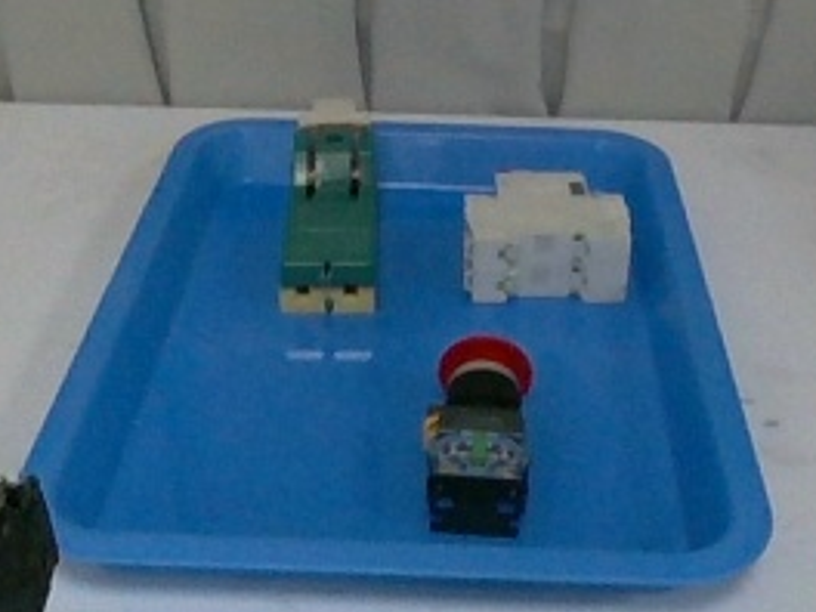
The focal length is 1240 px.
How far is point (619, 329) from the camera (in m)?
0.571
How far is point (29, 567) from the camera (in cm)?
9.6
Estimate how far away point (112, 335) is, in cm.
50.2
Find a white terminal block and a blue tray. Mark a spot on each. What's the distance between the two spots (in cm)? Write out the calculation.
White terminal block: at (545, 236), depth ≈ 57.7 cm
Blue tray: at (227, 434), depth ≈ 50.5 cm
Difference in the image plane ≈ 15.9 cm
Depth difference = 57.7 − 50.5 = 7.2 cm
Total distance = √(difference in the image plane² + depth difference²) = √(15.9² + 7.2²) = 17.5 cm
